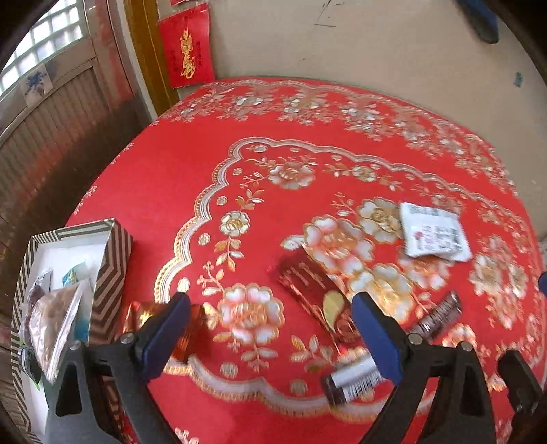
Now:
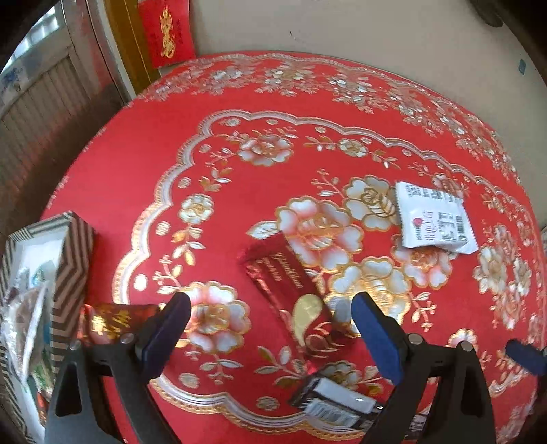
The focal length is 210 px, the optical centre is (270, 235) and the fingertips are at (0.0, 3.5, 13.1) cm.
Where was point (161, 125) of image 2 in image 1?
[192, 146]
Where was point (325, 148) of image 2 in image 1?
[341, 174]
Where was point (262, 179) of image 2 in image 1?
[289, 200]
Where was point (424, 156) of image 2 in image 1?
[425, 178]
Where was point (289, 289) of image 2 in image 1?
[316, 289]
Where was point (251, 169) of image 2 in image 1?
[280, 191]
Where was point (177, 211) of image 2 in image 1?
[218, 225]
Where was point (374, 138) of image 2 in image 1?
[382, 164]
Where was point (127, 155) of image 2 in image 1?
[161, 172]
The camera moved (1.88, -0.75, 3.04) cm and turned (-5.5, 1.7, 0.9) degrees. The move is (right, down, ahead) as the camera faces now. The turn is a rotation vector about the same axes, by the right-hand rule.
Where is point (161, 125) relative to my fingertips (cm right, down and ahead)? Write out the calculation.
Same point in image 1: (192, 146)
Lens distortion: too large to triangulate
Estimated depth ≈ 21.2 cm
Right of the camera ≈ -13.7 cm
Down from the camera ≈ -13.9 cm
From the fingertips = (right, down, depth) - fingertips = (-13.7, -13.9, 21.2) - (0.0, 3.5, 13.1) = (-13.7, -17.4, 8.1) cm
Between the fingers? no
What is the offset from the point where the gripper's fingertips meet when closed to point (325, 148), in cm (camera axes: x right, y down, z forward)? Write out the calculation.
Same point in image 1: (341, 174)
Lens distortion: too large to triangulate
Estimated depth ≈ 17.9 cm
Right of the camera ≈ 5.1 cm
Down from the camera ≈ -8.1 cm
From the fingertips = (right, down, depth) - fingertips = (5.1, -8.1, 17.9) - (0.0, 3.5, 13.1) = (5.1, -11.6, 4.8) cm
Between the fingers? no
